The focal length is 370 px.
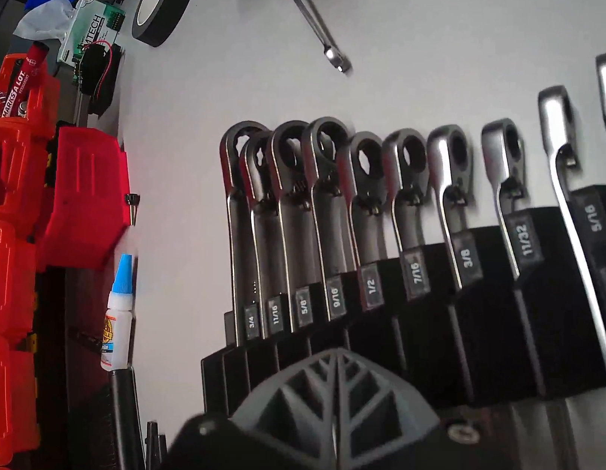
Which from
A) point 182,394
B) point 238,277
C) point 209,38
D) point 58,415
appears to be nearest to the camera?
point 238,277

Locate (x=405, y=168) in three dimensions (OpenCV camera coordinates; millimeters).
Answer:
(40, -26, 140)

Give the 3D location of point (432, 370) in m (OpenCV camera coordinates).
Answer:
(0.040, 0.042, 0.106)

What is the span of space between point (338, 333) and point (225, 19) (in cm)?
29.2

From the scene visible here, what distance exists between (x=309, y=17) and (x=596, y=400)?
239 mm

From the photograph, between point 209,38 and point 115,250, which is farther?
point 115,250

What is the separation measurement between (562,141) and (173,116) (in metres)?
0.328

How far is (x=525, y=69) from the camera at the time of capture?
12.7 centimetres

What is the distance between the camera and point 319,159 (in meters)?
0.166

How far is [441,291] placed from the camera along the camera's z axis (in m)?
0.114

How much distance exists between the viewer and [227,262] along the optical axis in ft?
0.798

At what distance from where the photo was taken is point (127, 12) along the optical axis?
58.5 cm

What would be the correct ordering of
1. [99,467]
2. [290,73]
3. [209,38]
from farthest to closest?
[99,467], [209,38], [290,73]

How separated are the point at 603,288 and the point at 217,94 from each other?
28.5 centimetres

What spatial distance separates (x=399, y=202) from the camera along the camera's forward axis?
0.143 meters

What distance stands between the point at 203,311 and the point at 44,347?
406mm

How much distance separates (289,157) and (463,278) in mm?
105

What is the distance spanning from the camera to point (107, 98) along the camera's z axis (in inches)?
20.63

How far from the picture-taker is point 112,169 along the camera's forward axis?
0.405 m

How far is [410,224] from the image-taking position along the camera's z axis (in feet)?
0.470

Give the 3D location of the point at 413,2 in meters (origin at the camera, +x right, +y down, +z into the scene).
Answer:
(0.053, -0.116, 0.171)

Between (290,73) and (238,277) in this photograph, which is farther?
(290,73)

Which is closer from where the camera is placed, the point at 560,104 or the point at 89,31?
the point at 560,104
